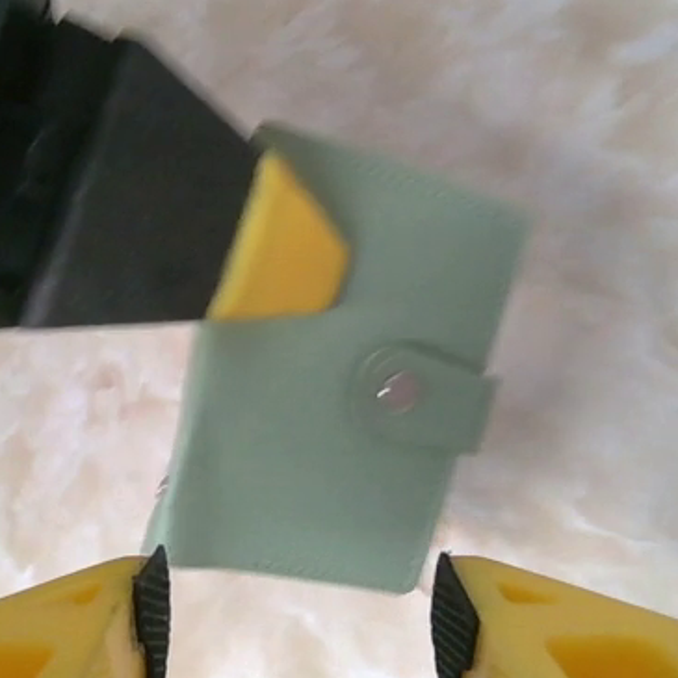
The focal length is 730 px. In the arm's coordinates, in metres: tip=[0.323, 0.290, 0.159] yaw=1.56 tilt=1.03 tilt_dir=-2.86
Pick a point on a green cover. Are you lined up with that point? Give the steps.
Green cover: at (329, 420)
Spot straight below the gripper: (521, 662)
Offset right in the image ≈ -0.023 m
Offset up in the image ≈ 0.050 m
Image right, in the arm's axes = (cos(yaw), sin(yaw)) = (cos(1.56), sin(1.56)) = (0.011, 1.000)
Image up, in the arm's axes = (-sin(yaw), cos(yaw)) = (-1.000, 0.011)
Move = offset right · image right + offset up · image up = -0.023 · (0.011, 1.000) + 0.050 · (-1.000, 0.011) = (-0.050, -0.022) m
New position = tip + move = (0.323, 0.290) + (-0.050, -0.022) = (0.273, 0.268) m
Distance to move = √((-0.050)² + (-0.022)²) = 0.055 m
Lined up (within 0.02 m)? 0.055 ≥ 0.02, so no
